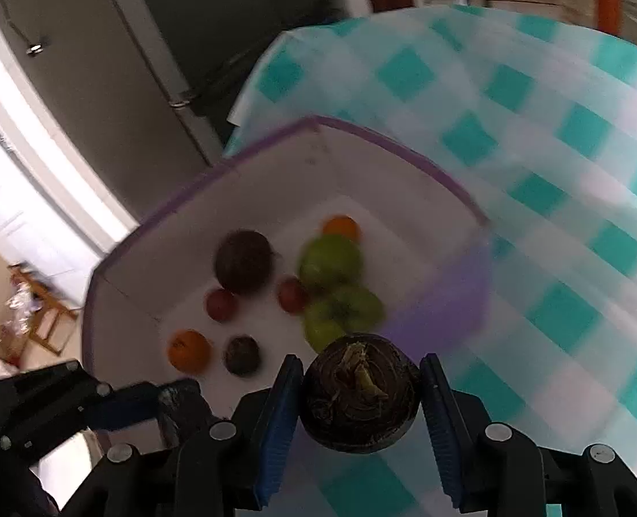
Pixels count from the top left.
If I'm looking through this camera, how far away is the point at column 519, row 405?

8.7 inches

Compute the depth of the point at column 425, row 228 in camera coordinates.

11.8 inches

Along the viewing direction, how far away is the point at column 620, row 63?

9.4 inches

